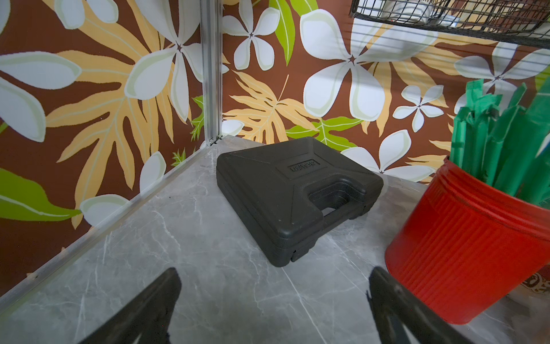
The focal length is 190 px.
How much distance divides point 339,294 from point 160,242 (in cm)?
22.8

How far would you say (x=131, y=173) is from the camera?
13.38 inches

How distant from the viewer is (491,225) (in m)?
0.16

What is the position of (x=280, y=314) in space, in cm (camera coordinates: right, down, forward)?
(0.7, 14.0, 20.1)

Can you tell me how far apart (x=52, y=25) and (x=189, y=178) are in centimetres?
23.3

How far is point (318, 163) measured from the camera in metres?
0.34

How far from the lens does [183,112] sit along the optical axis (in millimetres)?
433

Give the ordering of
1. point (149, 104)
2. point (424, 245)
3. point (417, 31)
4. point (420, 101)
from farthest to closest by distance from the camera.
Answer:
point (420, 101) → point (417, 31) → point (149, 104) → point (424, 245)

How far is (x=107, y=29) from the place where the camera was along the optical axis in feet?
0.82

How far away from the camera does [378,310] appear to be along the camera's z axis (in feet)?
0.29

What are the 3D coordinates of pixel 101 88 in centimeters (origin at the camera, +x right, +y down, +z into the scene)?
(-23.1, -10.3, 25.9)

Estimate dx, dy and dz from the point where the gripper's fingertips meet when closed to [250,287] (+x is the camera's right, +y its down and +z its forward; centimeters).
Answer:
(-2.6, 7.3, 12.3)

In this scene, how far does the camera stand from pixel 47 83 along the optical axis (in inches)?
8.11

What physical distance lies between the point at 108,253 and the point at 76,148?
0.13m

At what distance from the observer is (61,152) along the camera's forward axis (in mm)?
233

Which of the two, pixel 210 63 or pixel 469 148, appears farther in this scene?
pixel 210 63

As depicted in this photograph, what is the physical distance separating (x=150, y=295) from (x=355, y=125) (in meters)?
0.49

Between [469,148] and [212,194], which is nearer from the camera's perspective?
[469,148]

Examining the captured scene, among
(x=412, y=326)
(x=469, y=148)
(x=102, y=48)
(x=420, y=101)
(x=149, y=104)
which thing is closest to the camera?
(x=412, y=326)

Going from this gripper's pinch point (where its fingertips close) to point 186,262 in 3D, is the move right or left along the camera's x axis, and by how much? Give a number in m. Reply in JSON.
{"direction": "left", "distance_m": 0.104}

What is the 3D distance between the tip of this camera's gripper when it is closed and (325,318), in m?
0.15

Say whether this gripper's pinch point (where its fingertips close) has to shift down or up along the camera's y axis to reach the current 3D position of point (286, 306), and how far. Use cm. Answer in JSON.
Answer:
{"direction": "down", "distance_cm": 8.7}

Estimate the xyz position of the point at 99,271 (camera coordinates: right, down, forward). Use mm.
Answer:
(-189, 103, 210)

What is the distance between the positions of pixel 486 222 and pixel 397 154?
35.1cm

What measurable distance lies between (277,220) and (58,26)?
0.996 feet

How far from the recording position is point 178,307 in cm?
19.3

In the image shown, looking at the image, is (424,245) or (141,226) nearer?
(424,245)
